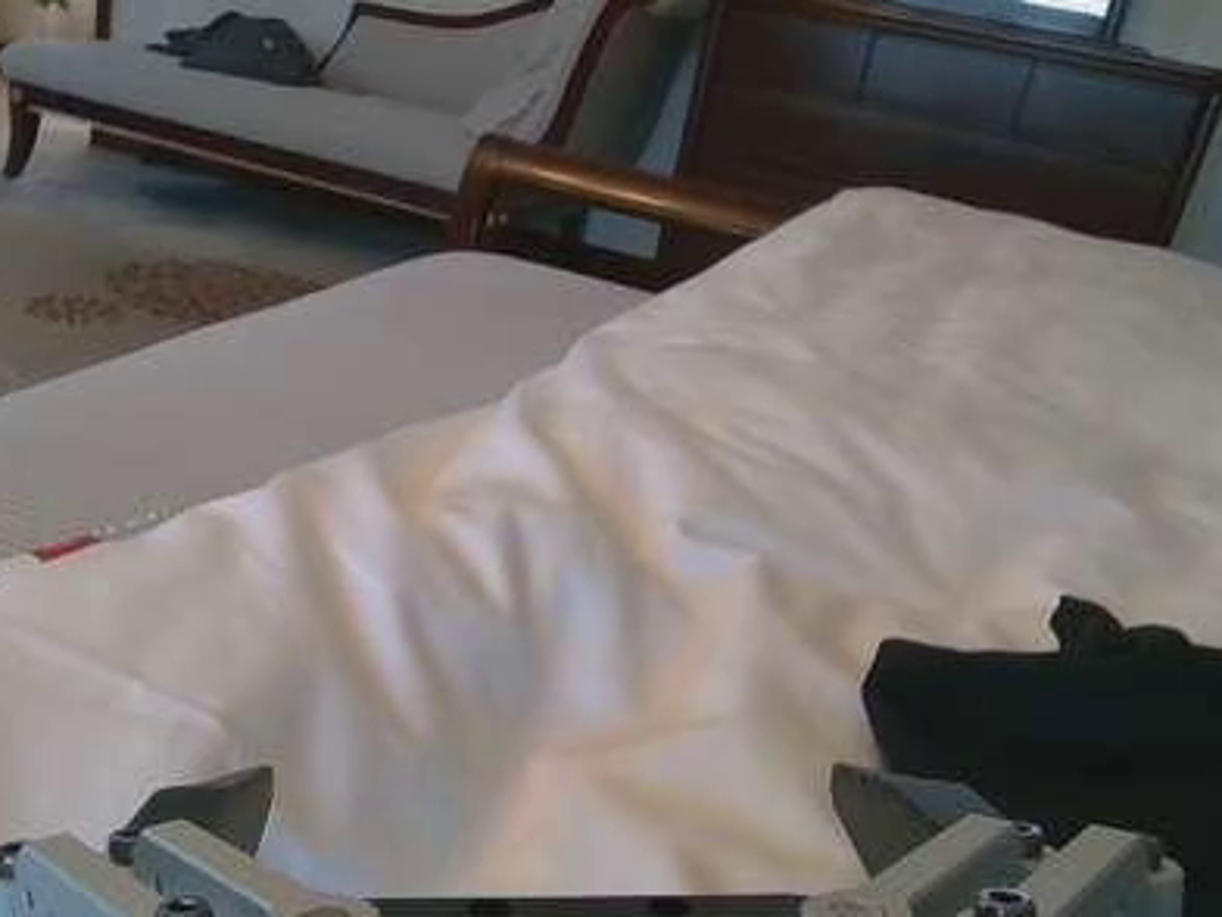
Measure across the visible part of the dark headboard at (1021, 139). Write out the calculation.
Actual size ≈ 107.8 cm
Opposite edges: (699, 82), (1196, 171)
Size in the image = √((1196 − 699)² + (171 − 82)²) = 505 px
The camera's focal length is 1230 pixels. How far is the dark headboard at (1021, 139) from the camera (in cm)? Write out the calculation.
Distance from the camera = focal length × actual size / size in the image = 1230 × 107.8 / 505 = 262.6 cm
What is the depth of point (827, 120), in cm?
278.9
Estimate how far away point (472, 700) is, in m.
0.34
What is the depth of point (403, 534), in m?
0.39
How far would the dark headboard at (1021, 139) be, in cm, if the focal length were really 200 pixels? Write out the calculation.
Distance from the camera = focal length × actual size / size in the image = 200 × 107.8 / 505 = 42.7 cm
